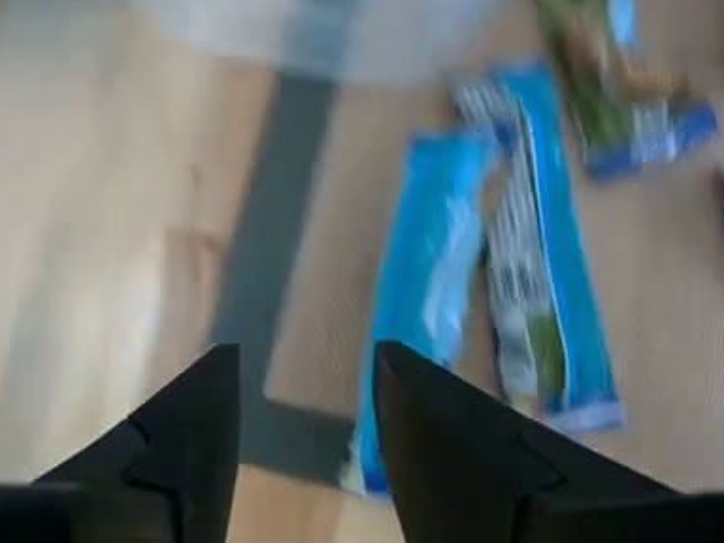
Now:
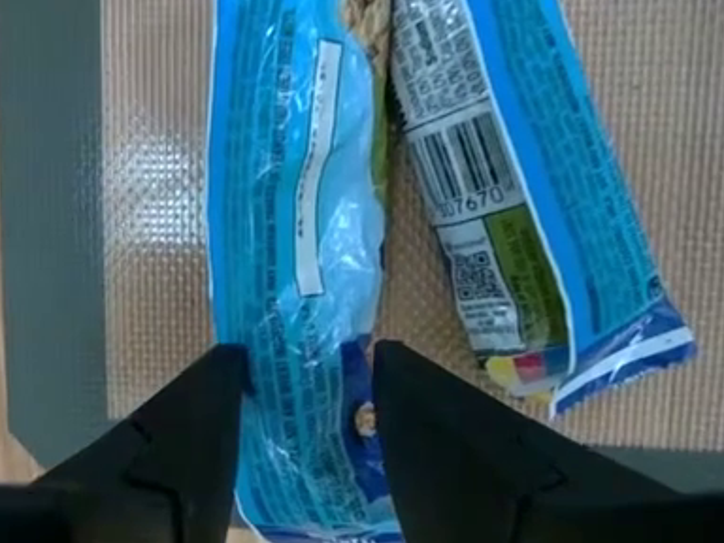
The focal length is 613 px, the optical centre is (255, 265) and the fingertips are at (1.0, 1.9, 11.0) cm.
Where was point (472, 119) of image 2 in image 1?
[531, 262]
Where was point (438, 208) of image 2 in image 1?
[500, 307]
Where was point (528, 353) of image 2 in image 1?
[538, 398]
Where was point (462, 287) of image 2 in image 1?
[506, 354]
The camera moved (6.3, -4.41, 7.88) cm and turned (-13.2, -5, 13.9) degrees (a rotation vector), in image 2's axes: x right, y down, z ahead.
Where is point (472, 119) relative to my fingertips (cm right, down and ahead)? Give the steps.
Same point in image 1: (531, 262)
Lens distortion: small
Corrected for the turn = (531, 262) rotated by (13.2, 5, -13.9) degrees = (584, 36)
Disparity in x = 584 - 472 = 112 px
Pixels from centre = 584 - 255 = 329 px
Depth = (focal length · move right - pixels from centre · move ahead) / disparity = (613 · 6.3 - 329 · 7.88) / 112 = (3861.9 - 2592.52) / 112 = 1269.38 / 112 = 11.3 cm
Right of the camera = (x - centre x) · depth / focal length = (472 - 255) · 11.3 / 613 = 4.0 cm
Down from the camera = (y - centre y) · depth / focal length = (119 - 265) · 11.3 / 613 = -2.7 cm
Offset = (right, down, depth) - fingertips = (4.0, -2.7, 11.3) - (1.0, 1.9, 11.0) = (3.0, -4.6, 0.3) cm
Between the fingers? no
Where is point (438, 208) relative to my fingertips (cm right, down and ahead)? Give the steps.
Same point in image 1: (500, 307)
Lens distortion: small
Corrected for the turn = (500, 307) rotated by (13.2, 5, -13.9) degrees = (556, 94)
Disparity in x = 556 - 438 = 118 px
Pixels from centre = 556 - 255 = 301 px
Depth = (focal length · move right - pixels from centre · move ahead) / disparity = (613 · 6.3 - 301 · 7.88) / 118 = (3861.9 - 2371.88) / 118 = 1490.02 / 118 = 12.6 cm
Right of the camera = (x - centre x) · depth / focal length = (438 - 255) · 12.6 / 613 = 3.8 cm
Down from the camera = (y - centre y) · depth / focal length = (208 - 265) · 12.6 / 613 = -1.2 cm
Offset = (right, down, depth) - fingertips = (3.8, -1.2, 12.6) - (1.0, 1.9, 11.0) = (2.8, -3.1, 1.6) cm
Between the fingers? no
